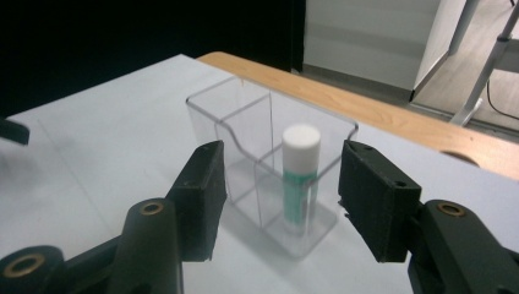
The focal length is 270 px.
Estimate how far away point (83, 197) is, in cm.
28.1
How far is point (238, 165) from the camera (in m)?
0.205
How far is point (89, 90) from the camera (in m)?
0.483
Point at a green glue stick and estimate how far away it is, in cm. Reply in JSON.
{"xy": [301, 135], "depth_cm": 17.5}
